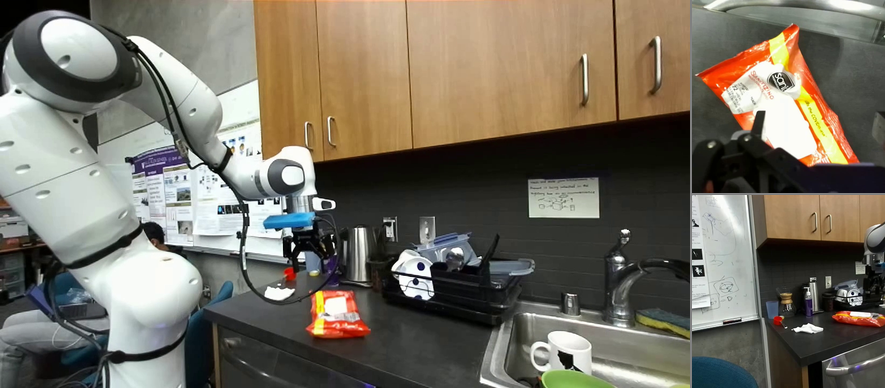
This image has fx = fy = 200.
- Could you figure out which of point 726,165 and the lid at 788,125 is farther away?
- the lid at 788,125
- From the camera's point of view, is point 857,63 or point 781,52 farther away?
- point 857,63
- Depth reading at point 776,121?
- 29.9 cm
